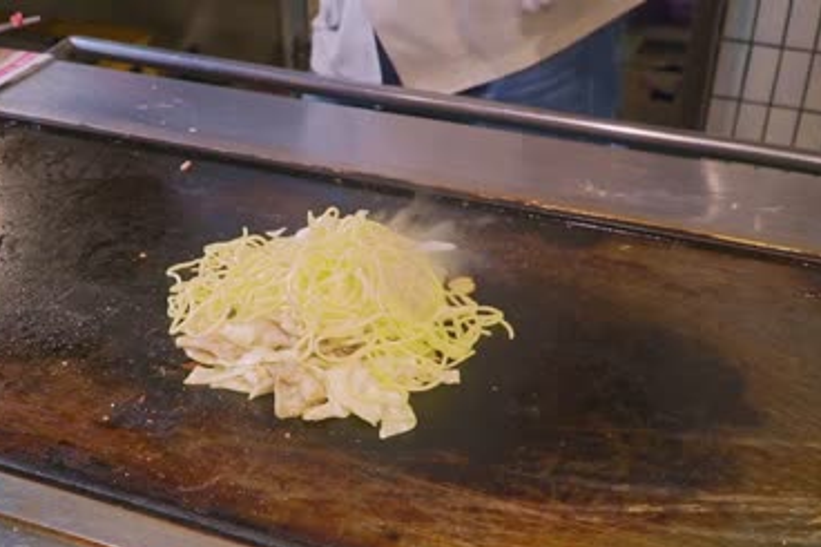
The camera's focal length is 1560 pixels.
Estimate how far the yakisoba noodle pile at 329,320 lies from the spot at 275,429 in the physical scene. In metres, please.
~0.113 metres

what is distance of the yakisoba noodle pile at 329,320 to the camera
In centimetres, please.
Roughly 117.0 centimetres.

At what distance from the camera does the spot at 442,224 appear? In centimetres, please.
Roughly 129.3 centimetres from the viewpoint.

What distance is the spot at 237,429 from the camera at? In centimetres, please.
That's 109.5 centimetres.

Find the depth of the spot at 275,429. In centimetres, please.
The spot at 275,429 sits about 109.5 centimetres away.

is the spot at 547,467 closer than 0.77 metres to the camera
No.

